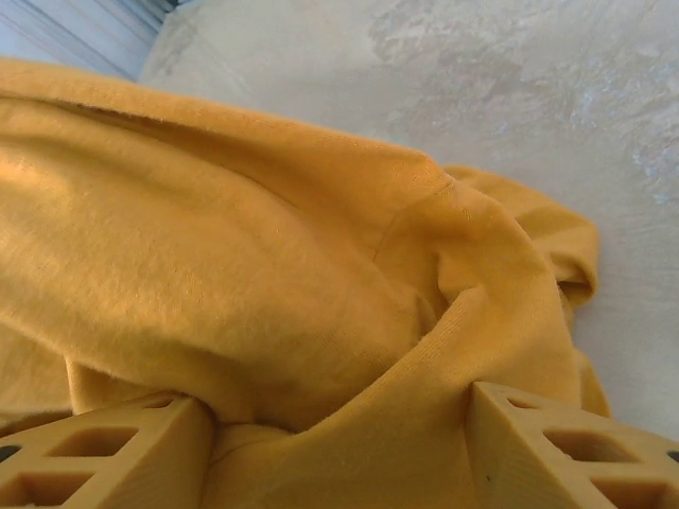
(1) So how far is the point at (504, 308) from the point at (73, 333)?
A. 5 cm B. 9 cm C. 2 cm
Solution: B
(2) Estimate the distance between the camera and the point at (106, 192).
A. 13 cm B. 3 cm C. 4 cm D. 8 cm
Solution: D
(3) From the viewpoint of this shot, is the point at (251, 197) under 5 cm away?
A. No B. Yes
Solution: A
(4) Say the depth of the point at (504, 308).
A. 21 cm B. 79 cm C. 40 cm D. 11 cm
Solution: D
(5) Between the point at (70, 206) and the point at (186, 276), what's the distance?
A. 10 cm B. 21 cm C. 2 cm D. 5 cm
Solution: C
